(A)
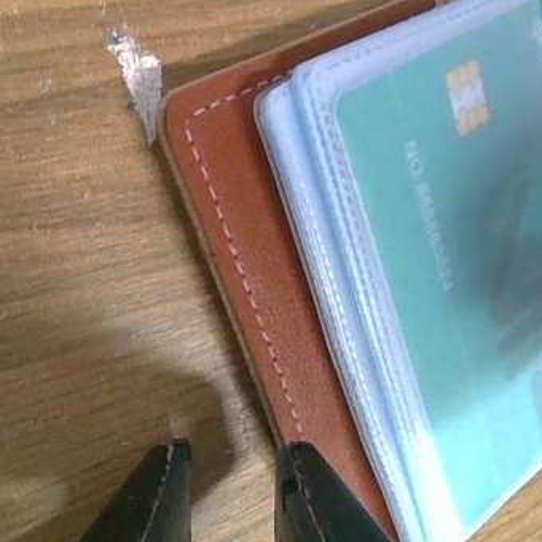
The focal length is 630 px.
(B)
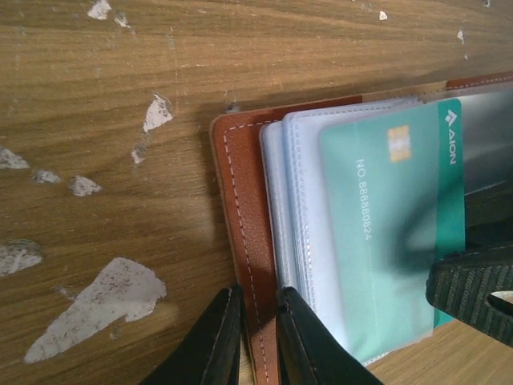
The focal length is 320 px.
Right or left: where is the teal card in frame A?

Right.

